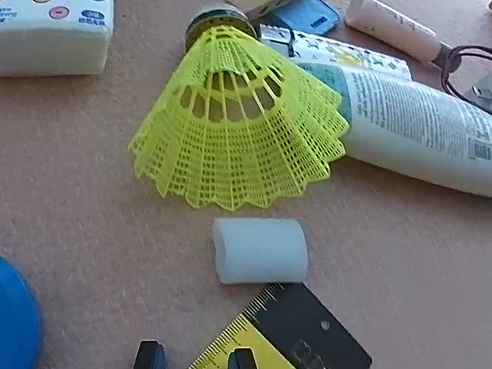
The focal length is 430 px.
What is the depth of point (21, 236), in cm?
12.7
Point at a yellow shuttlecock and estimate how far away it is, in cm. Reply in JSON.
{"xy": [242, 135], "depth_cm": 14.7}
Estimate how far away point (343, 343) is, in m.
0.140
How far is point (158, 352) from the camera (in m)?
0.117
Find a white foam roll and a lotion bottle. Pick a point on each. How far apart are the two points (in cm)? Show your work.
White foam roll: pixel (260, 252), depth ≈ 13.1 cm
Lotion bottle: pixel (429, 128), depth ≈ 14.8 cm
Gap across the image ≈ 8.9 cm
Depth gap = 14.8 - 13.1 = 1.7 cm
Straight-line distance = √(gap across the image² + depth gap²) = √(8.9² + 1.7²) = 9.1 cm
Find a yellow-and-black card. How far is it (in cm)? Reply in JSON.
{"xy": [298, 363], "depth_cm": 13.4}
